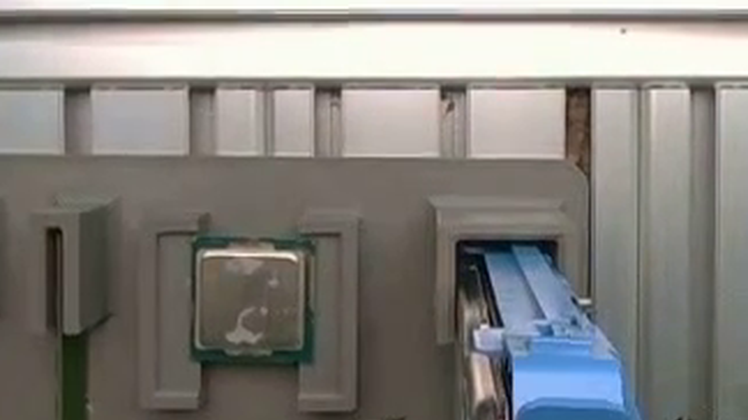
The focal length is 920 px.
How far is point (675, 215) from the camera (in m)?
0.292
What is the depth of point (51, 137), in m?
0.287
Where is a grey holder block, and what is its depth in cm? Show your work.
Location: (328, 379)
Opposite edges: (328, 211), (328, 411)
Size in pixels = 411 − 211 = 200 px
True size ≈ 6.0 cm
Distance from the camera = focal length × true size ÷ size in pixels = 920 × 6.0 ÷ 200 = 27.6 cm
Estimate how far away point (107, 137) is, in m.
0.287
